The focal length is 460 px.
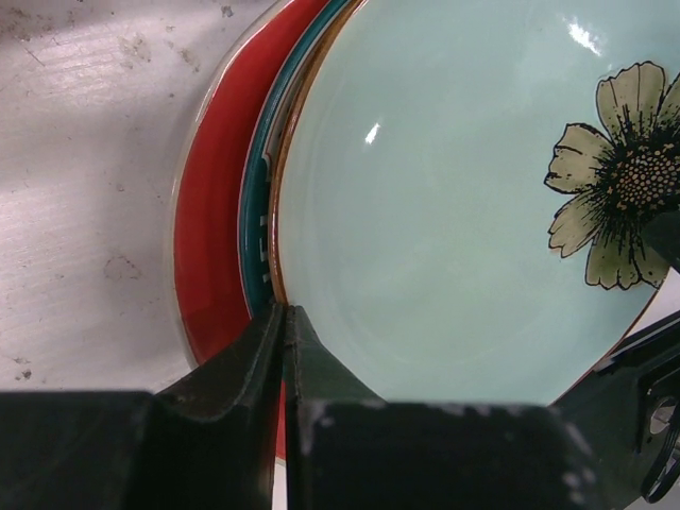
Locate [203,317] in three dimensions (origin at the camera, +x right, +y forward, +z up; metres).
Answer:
(-0.043, 0.141, -0.019)

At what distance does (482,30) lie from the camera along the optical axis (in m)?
0.166

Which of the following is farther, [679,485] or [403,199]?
[679,485]

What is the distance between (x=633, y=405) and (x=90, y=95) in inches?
15.82

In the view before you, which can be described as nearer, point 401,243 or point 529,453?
point 529,453

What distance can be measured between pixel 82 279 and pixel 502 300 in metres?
0.174

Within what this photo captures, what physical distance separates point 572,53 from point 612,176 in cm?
5.9

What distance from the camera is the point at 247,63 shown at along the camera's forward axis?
0.433 feet

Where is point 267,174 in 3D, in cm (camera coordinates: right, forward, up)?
(-2.2, 13.8, 2.4)

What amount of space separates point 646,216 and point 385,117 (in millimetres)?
133

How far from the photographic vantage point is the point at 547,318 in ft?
0.731

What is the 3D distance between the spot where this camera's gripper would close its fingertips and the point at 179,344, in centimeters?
5.4

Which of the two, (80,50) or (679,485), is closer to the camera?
(80,50)

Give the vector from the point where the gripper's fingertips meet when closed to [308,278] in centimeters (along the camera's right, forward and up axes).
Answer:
(0.7, 1.9, 1.0)

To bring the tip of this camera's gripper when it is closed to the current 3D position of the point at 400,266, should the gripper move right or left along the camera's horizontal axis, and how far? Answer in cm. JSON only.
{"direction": "right", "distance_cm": 4.2}

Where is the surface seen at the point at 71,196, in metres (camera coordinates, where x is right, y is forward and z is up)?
(-0.088, 0.143, 0.019)

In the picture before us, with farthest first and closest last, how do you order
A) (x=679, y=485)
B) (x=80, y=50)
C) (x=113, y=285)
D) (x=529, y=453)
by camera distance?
(x=679, y=485) > (x=113, y=285) > (x=80, y=50) > (x=529, y=453)

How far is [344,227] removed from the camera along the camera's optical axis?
171 millimetres

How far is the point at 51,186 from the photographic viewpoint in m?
0.139

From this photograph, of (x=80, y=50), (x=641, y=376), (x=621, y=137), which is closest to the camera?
(x=80, y=50)

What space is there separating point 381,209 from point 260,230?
5.6cm

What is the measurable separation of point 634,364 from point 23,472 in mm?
396

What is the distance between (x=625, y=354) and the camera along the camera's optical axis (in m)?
0.336

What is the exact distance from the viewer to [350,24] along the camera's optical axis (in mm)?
138

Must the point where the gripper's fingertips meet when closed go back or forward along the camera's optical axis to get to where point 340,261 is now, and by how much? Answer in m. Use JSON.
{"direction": "forward", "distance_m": 0.026}

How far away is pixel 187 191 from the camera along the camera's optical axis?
134 millimetres

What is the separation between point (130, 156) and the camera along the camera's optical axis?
0.487 ft
